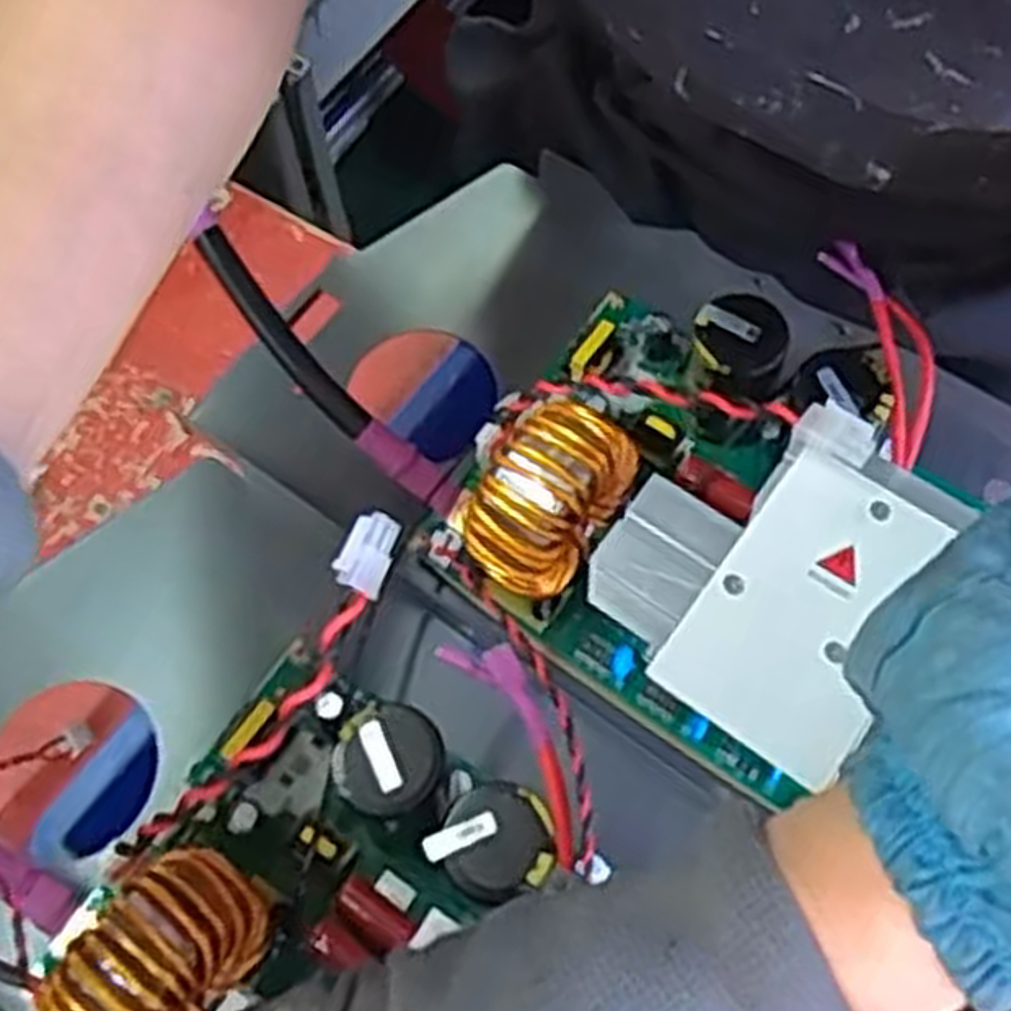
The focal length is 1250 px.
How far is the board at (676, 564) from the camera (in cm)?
37.5
